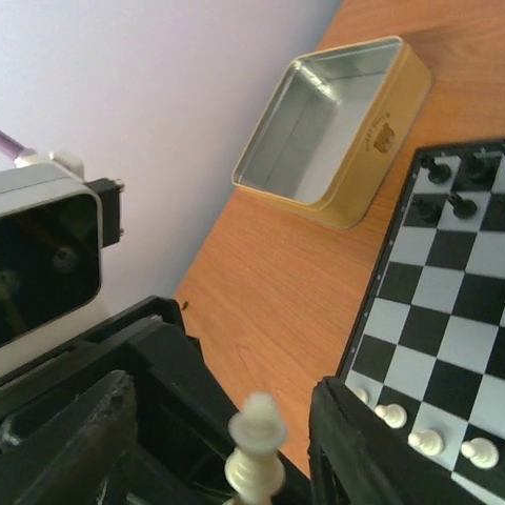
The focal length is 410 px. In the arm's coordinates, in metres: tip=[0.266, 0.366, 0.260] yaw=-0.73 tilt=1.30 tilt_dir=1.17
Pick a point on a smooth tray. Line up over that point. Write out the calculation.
Smooth tray: pixel (359, 179)
Going straight down, the gripper lands: right of the image
Gap right in the image ≈ -0.049 m
Gap up in the image ≈ 0.262 m
Image right, in the arm's axes = (cos(yaw), sin(yaw)) = (cos(-0.73), sin(-0.73)) = (0.745, -0.667)
Image up, in the arm's axes = (-sin(yaw), cos(yaw)) = (0.667, 0.745)
Move = gap right × image right + gap up × image up = -0.049 × (0.745, -0.667) + 0.262 × (0.667, 0.745) = (0.138, 0.228) m
Target = tip + move = (0.266, 0.366) + (0.138, 0.228) = (0.404, 0.594) m
Length of the move = √(0.138² + 0.228²) = 0.267 m
Lined up to begin with (within 0.02 m)? 0.267 ≥ 0.02, so no
